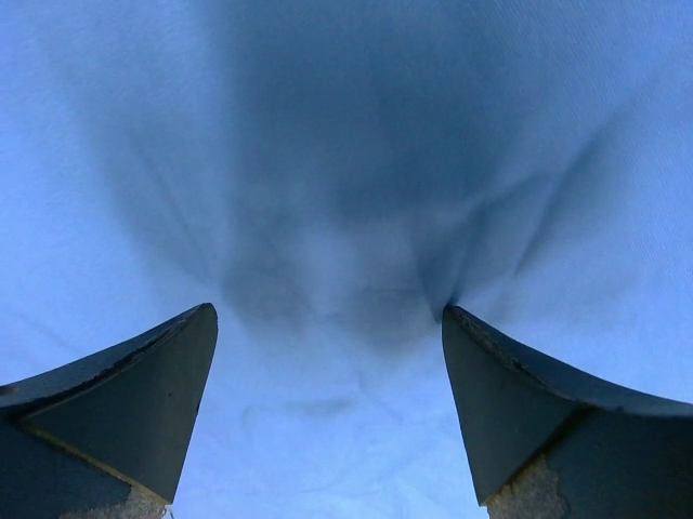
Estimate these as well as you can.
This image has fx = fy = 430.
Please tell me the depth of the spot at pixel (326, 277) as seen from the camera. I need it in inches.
roughly 6.0 in
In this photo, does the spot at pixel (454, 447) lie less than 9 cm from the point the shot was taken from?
no
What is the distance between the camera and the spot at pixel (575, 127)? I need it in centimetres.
roughly 11.3 cm
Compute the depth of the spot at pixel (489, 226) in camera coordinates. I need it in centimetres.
roughly 13.3 cm
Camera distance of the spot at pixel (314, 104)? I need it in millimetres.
roughly 119 mm
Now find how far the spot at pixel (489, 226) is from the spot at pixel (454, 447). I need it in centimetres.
roughly 12.5 cm
